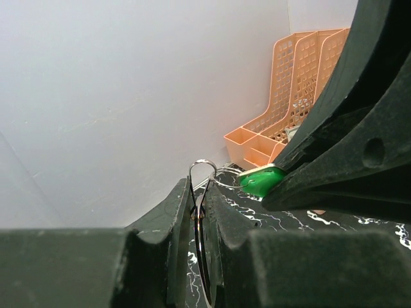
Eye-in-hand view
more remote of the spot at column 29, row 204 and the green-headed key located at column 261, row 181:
The spot at column 29, row 204
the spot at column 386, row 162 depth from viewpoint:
6.8 cm
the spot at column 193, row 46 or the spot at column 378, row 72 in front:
The spot at column 378, row 72
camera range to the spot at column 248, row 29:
67.8 cm
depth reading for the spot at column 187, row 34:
60.6 cm
